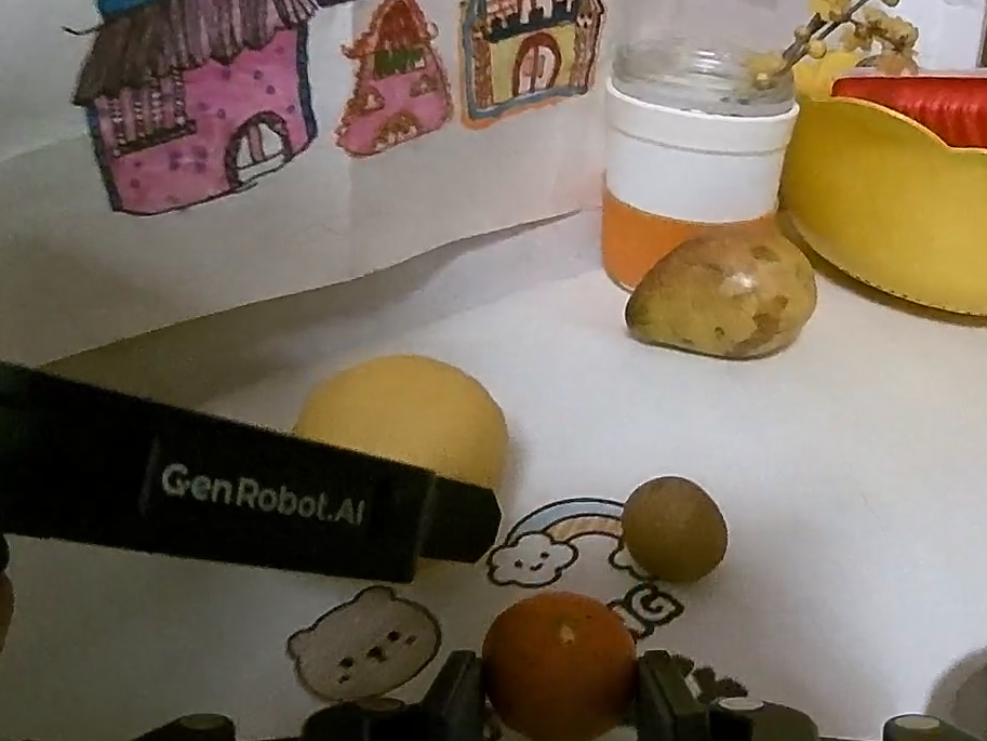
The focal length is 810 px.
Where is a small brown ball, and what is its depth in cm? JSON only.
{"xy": [672, 525], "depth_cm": 21.1}
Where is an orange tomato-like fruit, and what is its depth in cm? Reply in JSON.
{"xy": [559, 657], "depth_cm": 13.3}
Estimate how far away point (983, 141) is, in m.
0.304
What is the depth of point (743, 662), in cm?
20.0
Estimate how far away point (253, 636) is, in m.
0.198
